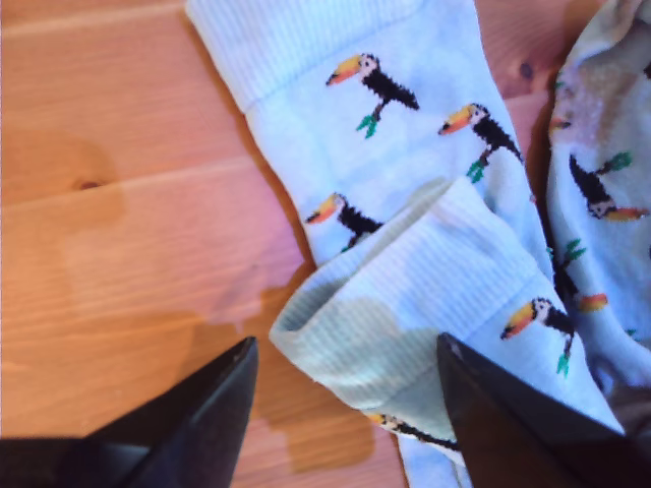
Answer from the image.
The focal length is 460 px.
In camera coordinates, the surface at (423, 32) has a depth of 15 cm.
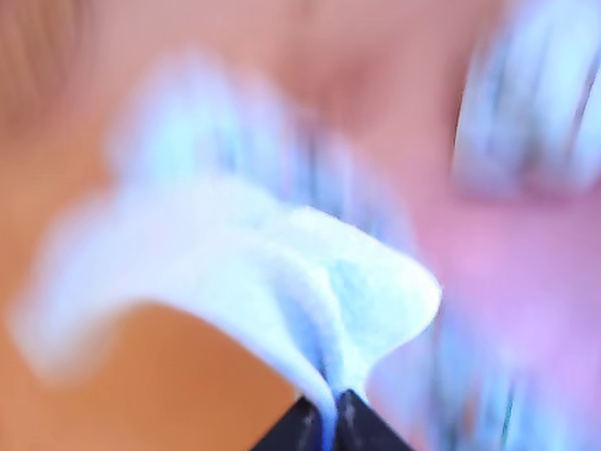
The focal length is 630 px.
In camera coordinates, the surface at (409, 225) has a depth of 31 cm.
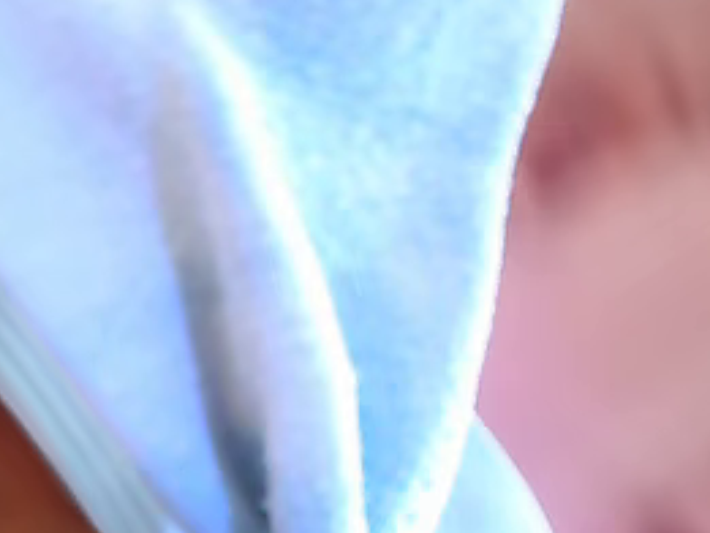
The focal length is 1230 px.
In camera coordinates, the sock at (295, 178) has a depth of 15 cm.
